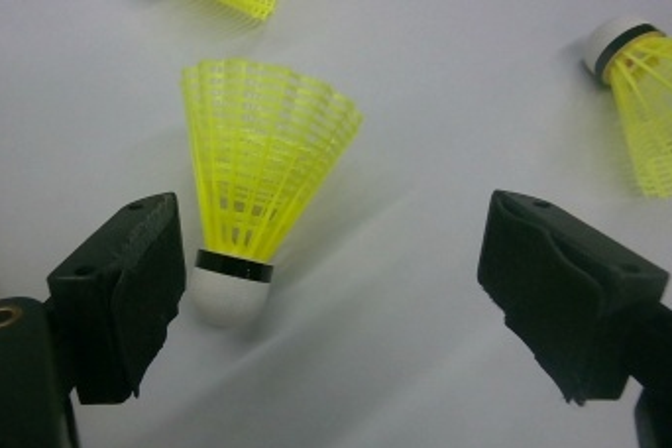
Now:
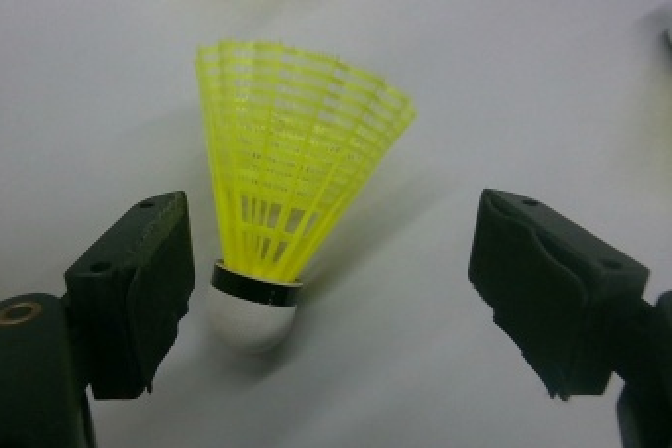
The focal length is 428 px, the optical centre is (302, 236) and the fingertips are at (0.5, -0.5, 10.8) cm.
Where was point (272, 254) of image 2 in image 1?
[246, 235]
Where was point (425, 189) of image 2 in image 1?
[382, 190]
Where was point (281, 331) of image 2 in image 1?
[258, 305]
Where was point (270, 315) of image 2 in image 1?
[247, 289]
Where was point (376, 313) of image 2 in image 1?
[343, 297]
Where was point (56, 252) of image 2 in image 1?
[59, 253]
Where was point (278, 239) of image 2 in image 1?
[251, 222]
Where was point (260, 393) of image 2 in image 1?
[239, 370]
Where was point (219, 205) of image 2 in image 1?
[200, 195]
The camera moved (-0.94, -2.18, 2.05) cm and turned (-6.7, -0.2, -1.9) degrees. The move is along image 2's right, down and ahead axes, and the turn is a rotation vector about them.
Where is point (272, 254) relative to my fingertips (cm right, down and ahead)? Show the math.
In image 1: (246, 235)
Lens distortion: small
With the camera's turn undone = (246, 235) rotated by (6.7, 0.2, 1.9) degrees = (248, 183)
Shift in y = 183 − 254 = -71 px
Pixels from centre = 183 − 236 = -53 px
Depth = (focal length × move down − pixels from centre × move ahead) / shift = (428 × (-2.18) − (-53) × 2.05) / (-71) = (-933.04 − (-108.65)) / (-71) = -824.39 / (-71) = 11.6 cm
Right of the camera = (x − centre x) × depth / focal length = (272 − 302) × 11.6 / 428 = -0.8 cm
Down from the camera = (y − centre y) × depth / focal length = (254 − 236) × 11.6 / 428 = 0.5 cm
From the fingertips = (right, down, depth) − fingertips = (-0.8, 0.5, 11.6) − (0.5, -0.5, 10.8) = (-1.3, 1.0, 0.8) cm
Between the fingers? maybe
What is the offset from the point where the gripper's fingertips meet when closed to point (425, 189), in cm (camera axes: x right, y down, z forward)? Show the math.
In image 1: (382, 190)
Lens distortion: small
With the camera's turn undone = (382, 190) rotated by (6.7, 0.2, 1.9) degrees = (387, 141)
Shift in y = 141 − 189 = -48 px
Pixels from centre = 141 − 236 = -95 px
Depth = (focal length × move down − pixels from centre × move ahead) / shift = (428 × (-2.18) − (-95) × 2.05) / (-48) = (-933.04 − (-194.75)) / (-48) = -738.29 / (-48) = 15.4 cm
Right of the camera = (x − centre x) × depth / focal length = (425 − 302) × 15.4 / 428 = 4.4 cm
Down from the camera = (y − centre y) × depth / focal length = (189 − 236) × 15.4 / 428 = -1.7 cm
From the fingertips = (right, down, depth) − fingertips = (4.4, -1.7, 15.4) − (0.5, -0.5, 10.8) = (3.9, -1.2, 4.6) cm
Between the fingers? no
